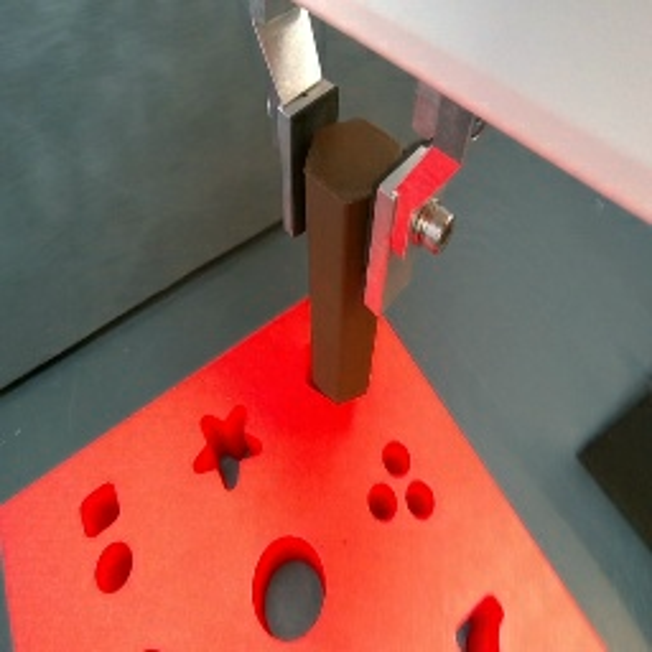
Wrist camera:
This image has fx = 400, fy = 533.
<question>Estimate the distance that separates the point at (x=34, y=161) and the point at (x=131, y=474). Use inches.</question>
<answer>7.4 inches.</answer>
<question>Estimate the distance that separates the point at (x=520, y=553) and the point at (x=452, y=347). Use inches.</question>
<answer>5.2 inches.</answer>
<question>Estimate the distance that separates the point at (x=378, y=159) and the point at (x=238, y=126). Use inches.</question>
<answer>9.1 inches.</answer>
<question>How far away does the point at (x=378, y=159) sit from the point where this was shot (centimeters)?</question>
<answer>13.0 centimeters.</answer>
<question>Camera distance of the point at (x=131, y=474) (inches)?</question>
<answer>8.5 inches.</answer>
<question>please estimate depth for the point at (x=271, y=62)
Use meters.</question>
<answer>0.121 meters.</answer>
